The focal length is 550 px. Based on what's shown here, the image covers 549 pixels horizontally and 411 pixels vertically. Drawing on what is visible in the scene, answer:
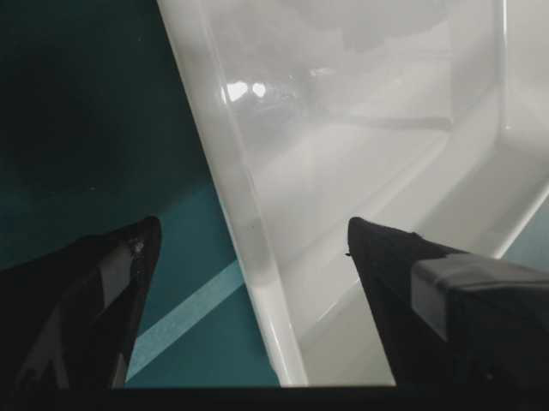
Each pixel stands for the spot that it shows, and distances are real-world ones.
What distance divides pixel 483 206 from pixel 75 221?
25.2 centimetres

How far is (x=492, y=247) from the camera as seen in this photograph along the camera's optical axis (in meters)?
0.301

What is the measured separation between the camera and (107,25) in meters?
0.151

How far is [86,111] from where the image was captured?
153mm

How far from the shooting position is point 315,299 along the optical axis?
9.80 inches

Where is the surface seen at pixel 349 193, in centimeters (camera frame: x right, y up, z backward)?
(3.9, 0.4, -25.2)

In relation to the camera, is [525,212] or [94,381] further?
[525,212]

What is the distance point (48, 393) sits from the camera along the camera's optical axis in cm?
8.6

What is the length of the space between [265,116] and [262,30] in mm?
31

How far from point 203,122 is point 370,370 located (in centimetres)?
14.7

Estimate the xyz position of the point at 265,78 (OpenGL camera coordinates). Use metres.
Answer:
(0.000, 0.045, -0.198)

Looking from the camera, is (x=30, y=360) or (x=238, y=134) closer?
(x=30, y=360)

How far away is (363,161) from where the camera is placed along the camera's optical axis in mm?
255

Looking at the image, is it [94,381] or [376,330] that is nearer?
[94,381]

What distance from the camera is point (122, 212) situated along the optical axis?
16.8 centimetres

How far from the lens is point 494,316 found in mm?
92

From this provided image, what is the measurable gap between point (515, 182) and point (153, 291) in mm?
260

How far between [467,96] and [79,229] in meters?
0.247

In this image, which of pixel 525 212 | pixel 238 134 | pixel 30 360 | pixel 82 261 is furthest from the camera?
pixel 525 212

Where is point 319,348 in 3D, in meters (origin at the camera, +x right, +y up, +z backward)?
(0.025, -0.067, -0.248)

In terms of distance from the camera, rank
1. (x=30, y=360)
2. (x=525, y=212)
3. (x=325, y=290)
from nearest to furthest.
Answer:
(x=30, y=360) < (x=325, y=290) < (x=525, y=212)

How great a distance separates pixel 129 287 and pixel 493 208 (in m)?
0.255

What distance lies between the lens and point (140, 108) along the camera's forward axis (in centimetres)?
16.5
